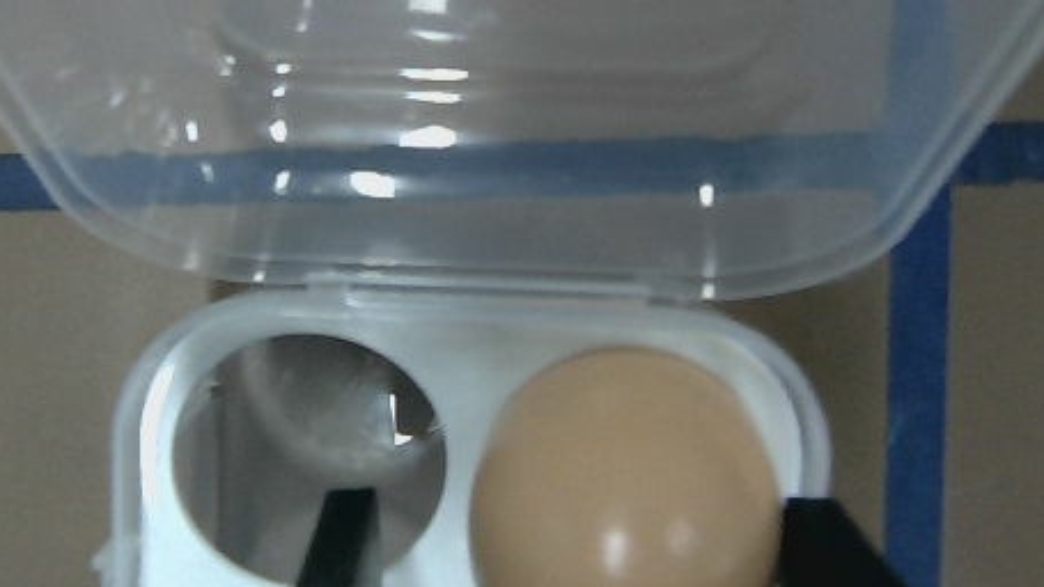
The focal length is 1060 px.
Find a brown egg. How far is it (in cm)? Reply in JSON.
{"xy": [627, 526], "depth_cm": 12.3}
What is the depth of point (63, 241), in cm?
18.0
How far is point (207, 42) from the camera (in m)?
0.17
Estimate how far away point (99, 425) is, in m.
0.18
